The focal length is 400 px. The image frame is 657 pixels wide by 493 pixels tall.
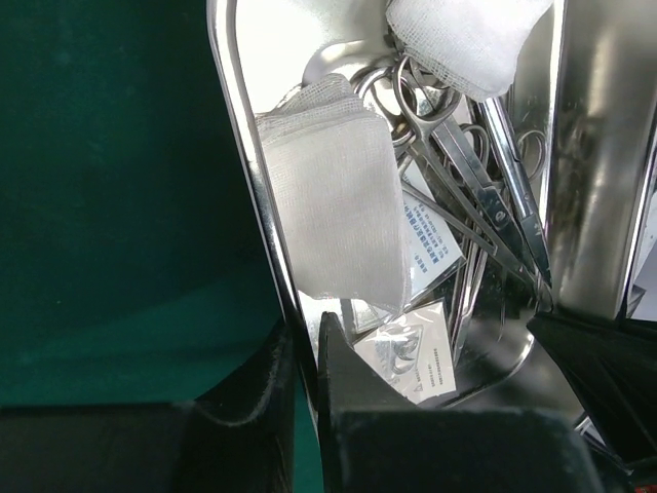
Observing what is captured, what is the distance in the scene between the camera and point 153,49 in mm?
110

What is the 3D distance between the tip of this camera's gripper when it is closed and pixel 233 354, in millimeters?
59

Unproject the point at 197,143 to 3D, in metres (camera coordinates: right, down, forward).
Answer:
(-0.045, -0.035, 0.129)

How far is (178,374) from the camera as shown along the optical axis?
0.569 feet

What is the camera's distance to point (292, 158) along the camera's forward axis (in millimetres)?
126

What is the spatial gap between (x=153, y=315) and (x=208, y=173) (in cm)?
6.0

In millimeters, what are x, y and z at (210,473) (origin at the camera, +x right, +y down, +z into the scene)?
(-11, 20, 36)

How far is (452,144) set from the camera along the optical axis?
0.550 feet

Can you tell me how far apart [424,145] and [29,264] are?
0.465 ft

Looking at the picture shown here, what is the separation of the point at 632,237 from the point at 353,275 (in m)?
0.145

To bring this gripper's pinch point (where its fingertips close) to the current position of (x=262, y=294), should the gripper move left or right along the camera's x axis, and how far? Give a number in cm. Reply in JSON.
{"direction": "left", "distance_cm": 2.4}

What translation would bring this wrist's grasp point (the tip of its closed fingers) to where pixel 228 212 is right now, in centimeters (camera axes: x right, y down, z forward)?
(-3.1, -3.8, 0.0)

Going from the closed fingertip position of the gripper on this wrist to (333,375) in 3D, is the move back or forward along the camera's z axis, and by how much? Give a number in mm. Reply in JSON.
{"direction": "back", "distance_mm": 61}

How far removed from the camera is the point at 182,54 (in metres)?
0.115

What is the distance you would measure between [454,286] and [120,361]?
6.06 inches

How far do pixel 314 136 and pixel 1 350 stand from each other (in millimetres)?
122

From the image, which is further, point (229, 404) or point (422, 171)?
point (422, 171)

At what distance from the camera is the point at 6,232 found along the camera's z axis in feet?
0.367

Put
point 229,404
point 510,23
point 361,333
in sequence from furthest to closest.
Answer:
point 361,333, point 510,23, point 229,404

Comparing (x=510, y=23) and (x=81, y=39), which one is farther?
(x=510, y=23)

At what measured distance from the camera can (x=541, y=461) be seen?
0.031 m

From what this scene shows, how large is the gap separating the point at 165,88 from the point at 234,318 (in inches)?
3.84

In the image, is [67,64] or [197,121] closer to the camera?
[67,64]

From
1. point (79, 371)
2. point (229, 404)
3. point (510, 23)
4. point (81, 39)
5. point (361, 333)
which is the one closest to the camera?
point (229, 404)

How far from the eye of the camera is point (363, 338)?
0.599 feet

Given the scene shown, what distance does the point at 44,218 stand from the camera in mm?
115

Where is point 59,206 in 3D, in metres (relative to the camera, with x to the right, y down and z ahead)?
(-0.081, -0.013, 0.116)
